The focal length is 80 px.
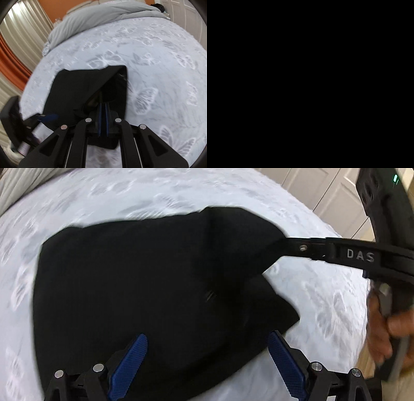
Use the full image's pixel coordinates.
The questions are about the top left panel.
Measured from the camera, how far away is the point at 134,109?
0.573 feet

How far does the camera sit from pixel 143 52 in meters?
0.267

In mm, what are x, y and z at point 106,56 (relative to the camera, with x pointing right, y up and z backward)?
(14, 119, -322)

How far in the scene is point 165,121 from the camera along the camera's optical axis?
0.128 m

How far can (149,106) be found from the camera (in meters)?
0.164

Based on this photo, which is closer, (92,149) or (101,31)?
(92,149)

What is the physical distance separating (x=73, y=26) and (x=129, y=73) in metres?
0.832

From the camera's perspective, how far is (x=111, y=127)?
72 millimetres

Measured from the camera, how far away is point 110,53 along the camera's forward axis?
32.3 cm

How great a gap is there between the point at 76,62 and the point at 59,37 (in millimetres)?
695

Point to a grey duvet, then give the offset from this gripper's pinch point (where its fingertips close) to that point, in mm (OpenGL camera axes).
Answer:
[103,16], offset (7, 722, -465)

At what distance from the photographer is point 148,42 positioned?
29.0cm

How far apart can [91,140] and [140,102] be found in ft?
0.493

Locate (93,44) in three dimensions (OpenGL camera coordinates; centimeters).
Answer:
(-5.9, 24.5, -43.9)

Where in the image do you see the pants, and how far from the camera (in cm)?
[80, 87], 23.8 cm

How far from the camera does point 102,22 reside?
0.655 m

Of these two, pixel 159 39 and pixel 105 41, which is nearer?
pixel 159 39

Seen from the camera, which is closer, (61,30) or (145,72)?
(145,72)

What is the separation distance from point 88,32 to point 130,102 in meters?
0.748
